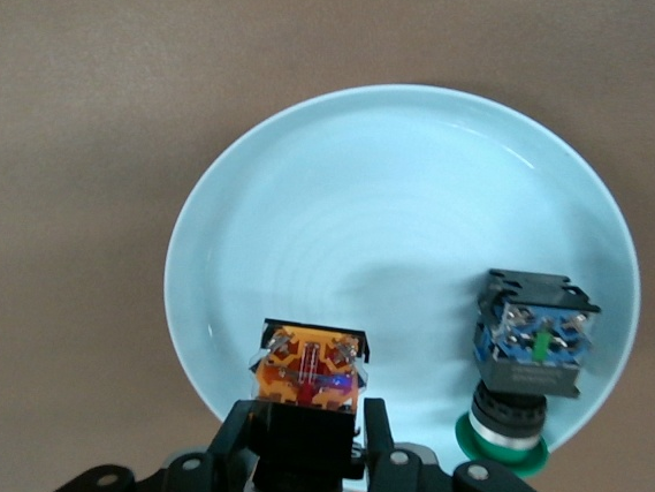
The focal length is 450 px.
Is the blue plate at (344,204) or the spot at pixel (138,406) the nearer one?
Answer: The blue plate at (344,204)
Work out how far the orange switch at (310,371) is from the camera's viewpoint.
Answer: 14.2 cm
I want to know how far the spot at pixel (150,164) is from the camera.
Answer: 18.3 cm
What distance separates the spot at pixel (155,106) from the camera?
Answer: 17.3 cm
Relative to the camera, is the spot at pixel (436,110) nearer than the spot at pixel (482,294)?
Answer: Yes
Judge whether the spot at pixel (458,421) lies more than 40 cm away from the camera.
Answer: No
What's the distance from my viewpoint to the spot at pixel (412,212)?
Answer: 17.3 cm
